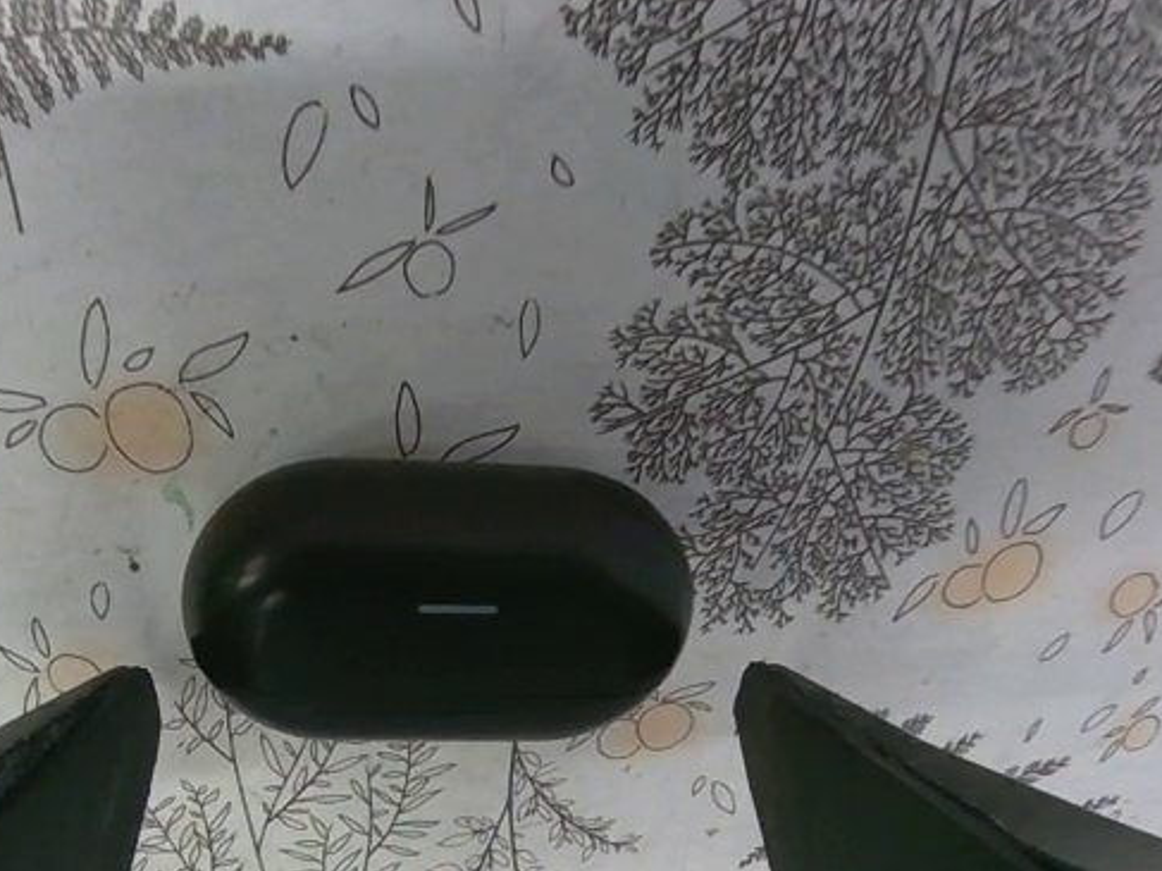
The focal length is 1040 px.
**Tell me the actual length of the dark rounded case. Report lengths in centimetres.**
6.6 cm

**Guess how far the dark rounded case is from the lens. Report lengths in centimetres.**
12.9 cm

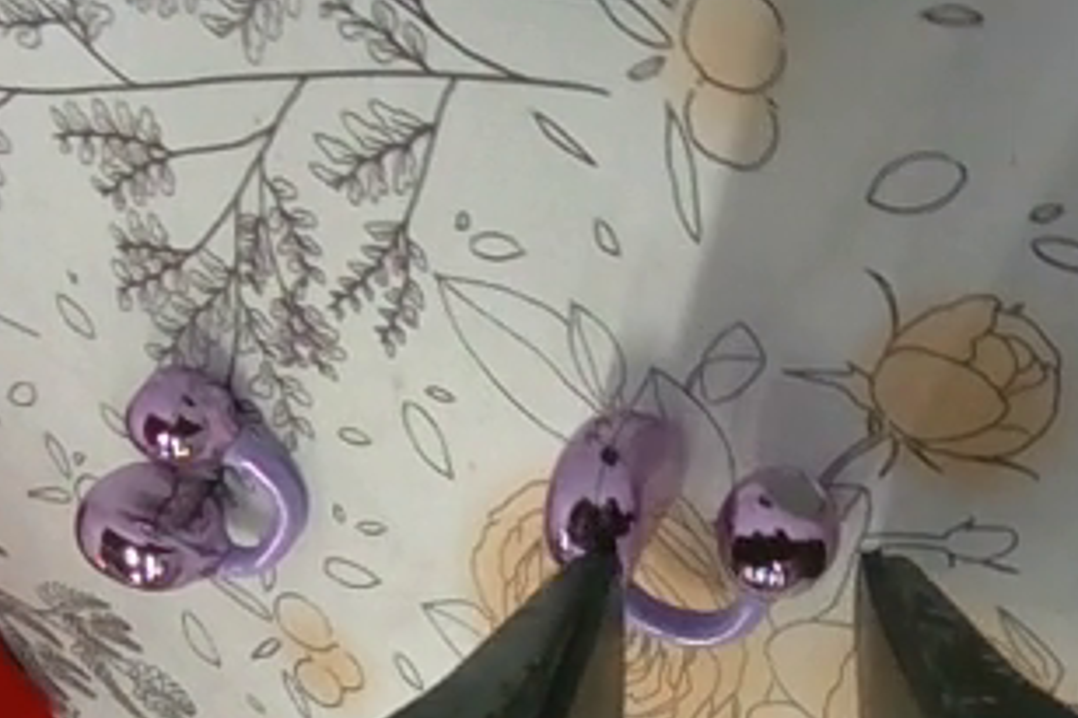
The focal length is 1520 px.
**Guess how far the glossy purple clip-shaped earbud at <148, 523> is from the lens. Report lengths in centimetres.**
18.8 cm

